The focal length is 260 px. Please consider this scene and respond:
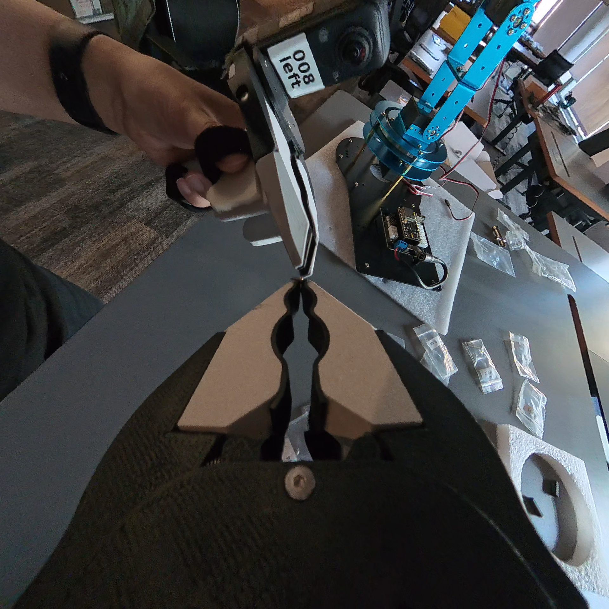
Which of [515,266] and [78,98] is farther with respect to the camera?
[515,266]

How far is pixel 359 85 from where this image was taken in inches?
92.52

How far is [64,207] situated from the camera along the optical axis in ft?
4.095

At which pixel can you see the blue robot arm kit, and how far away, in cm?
[428, 132], 32.6 cm

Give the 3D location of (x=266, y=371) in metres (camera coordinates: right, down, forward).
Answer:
(-0.012, 0.021, 0.079)

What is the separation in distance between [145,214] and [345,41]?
5.056 feet

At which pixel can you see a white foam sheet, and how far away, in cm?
(438, 296), 34.2 cm

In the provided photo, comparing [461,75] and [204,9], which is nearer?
[461,75]

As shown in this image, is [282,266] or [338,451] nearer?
[338,451]

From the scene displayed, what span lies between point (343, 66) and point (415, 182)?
0.991ft

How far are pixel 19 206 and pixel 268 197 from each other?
1.693 metres

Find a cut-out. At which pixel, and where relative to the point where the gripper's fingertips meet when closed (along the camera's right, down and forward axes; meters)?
[553,500], offset (0.268, 0.223, 0.120)

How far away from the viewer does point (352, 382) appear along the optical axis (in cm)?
7.6

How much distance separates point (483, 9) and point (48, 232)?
1.636 metres

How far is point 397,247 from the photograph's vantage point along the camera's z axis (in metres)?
0.306

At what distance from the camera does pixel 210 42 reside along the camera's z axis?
49.87 inches

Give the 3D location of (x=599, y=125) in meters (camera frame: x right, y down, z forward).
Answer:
(5.162, -3.135, 4.473)

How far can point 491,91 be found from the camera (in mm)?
2269

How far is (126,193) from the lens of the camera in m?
1.399

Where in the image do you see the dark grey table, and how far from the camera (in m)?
[165,313], 0.210 m

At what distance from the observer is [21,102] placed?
189mm

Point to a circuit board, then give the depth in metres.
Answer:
(405, 227), 0.315 metres
